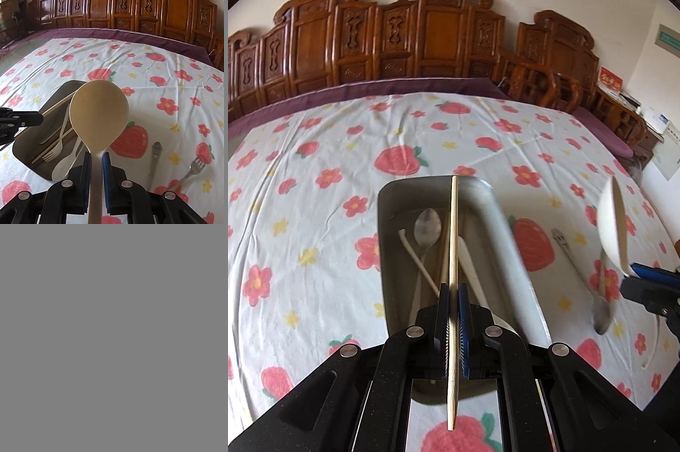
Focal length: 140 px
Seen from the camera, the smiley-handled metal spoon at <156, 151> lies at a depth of 249 millimeters.
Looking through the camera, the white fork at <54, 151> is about 231 millimeters away.
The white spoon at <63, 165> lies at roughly 217 millimeters from the camera.
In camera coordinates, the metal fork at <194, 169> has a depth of 220 millimeters.
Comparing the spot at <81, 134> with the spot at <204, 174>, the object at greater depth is the spot at <204, 174>.
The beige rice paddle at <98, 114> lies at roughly 125 millimeters from the camera.
